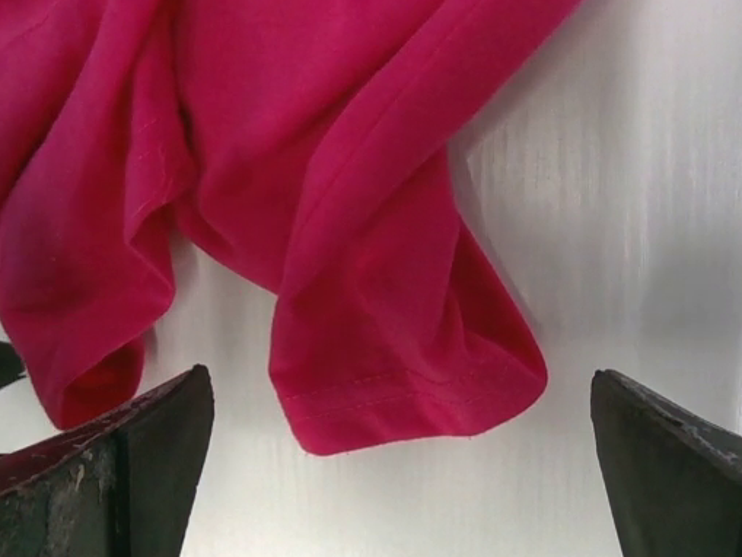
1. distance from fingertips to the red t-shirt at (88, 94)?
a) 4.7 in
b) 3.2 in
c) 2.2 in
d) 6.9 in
a) 4.7 in
